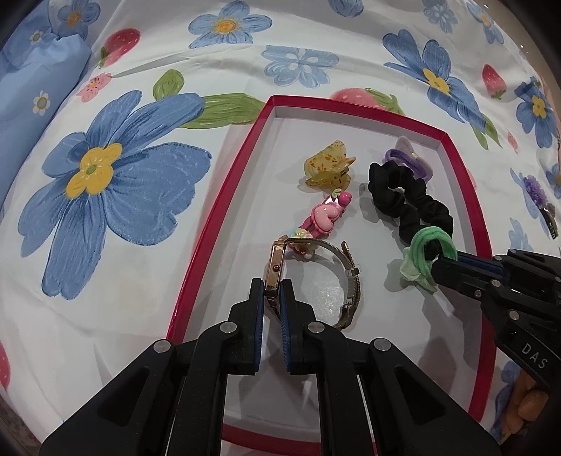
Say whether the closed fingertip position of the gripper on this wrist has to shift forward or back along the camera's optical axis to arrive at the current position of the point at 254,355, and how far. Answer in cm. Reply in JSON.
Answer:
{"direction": "back", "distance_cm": 6.2}

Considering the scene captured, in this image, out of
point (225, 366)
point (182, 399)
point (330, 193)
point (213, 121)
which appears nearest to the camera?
point (182, 399)

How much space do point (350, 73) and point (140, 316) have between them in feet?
1.229

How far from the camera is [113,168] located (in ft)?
0.563

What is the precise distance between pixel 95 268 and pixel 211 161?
0.435 feet

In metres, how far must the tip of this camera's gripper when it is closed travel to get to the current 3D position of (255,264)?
0.018

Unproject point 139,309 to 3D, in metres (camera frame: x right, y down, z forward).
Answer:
(-0.087, 0.052, 0.117)

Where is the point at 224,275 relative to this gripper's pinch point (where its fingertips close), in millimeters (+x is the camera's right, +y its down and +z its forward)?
(-29, -6, 2)

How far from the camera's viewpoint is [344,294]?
128mm

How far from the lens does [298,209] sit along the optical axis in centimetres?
15.9

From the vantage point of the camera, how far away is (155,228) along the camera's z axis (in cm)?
14.5

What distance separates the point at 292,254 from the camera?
14.3 cm

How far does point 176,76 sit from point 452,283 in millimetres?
382

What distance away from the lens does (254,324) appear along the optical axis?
0.268ft

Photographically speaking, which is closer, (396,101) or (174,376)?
(174,376)

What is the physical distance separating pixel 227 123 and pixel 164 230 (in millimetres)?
125

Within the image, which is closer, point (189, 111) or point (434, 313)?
point (434, 313)

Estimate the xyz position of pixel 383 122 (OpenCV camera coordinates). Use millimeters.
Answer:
(125, -119, 194)

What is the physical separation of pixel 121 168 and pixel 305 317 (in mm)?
208

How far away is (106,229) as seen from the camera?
0.142 meters

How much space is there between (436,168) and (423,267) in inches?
5.19

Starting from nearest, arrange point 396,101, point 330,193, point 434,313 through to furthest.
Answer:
point 434,313 → point 330,193 → point 396,101

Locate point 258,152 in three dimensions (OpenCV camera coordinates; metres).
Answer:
(-0.010, -0.069, 0.183)

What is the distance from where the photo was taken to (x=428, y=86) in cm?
23.2

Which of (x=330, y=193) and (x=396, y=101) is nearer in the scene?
(x=330, y=193)

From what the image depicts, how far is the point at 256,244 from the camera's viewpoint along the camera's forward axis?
0.477ft

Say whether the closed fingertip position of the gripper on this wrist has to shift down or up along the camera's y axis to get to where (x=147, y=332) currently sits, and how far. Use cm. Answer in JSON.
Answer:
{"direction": "down", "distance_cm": 3.0}
